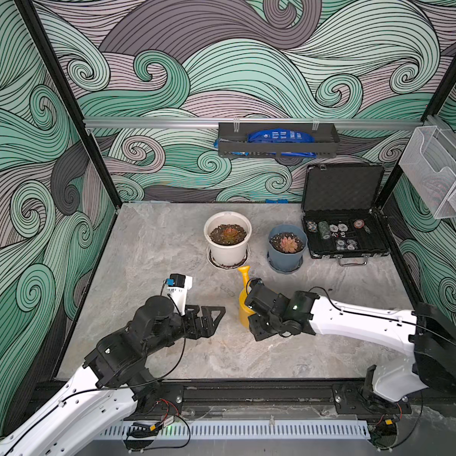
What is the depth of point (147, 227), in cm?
114.5
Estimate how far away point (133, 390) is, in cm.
62.9
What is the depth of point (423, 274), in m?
1.002
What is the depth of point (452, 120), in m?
0.864
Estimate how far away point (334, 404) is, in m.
0.740
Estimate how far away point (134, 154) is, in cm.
108.5
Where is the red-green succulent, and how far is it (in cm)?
(228, 235), 98.0 cm
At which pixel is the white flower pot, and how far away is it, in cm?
(228, 234), 98.0 cm
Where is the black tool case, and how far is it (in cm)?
(338, 217), 113.8 cm
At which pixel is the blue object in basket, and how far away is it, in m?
(274, 135), 0.940 m
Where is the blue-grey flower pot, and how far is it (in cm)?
(283, 262), 98.2 cm
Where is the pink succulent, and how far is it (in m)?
(285, 242), 0.964 m
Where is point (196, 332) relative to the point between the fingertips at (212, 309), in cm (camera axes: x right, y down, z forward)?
-2.5, 1.8, -10.4
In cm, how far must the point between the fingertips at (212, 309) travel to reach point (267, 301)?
17.8
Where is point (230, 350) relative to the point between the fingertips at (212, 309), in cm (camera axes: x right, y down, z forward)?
4.3, 15.9, 12.2
